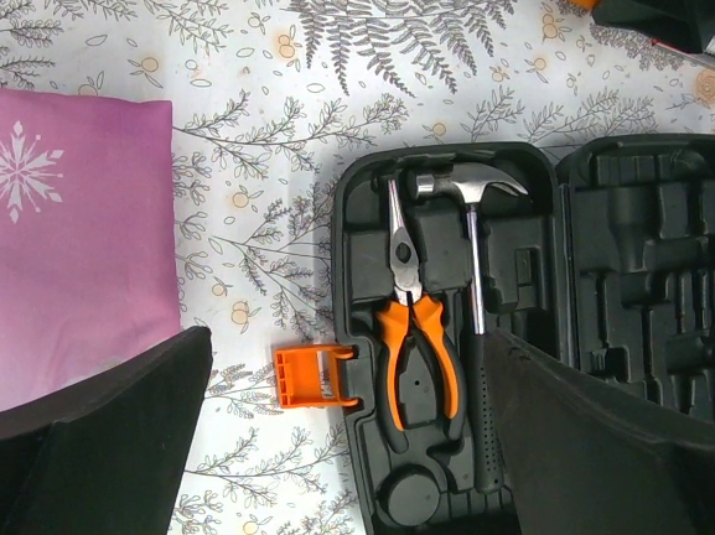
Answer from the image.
(1) If a crop mistakenly cut the hammer seen at <466, 183> out of the photo, which half was removed, left or right?
Solution: right
(2) If a curtain were drawn across the photo starting from the right edge, would the black tool case seen at <615, 268> be hidden before the centre is?
Solution: yes
(3) In a left-right flipped copy of this image, is the gripper to the left or right of the hammer seen at <466, 183>?
Solution: right
(4) If the camera rolled a full turn around its lens axis, which side of the image would the black tool case seen at <615, 268> be on, right or left?
Solution: right
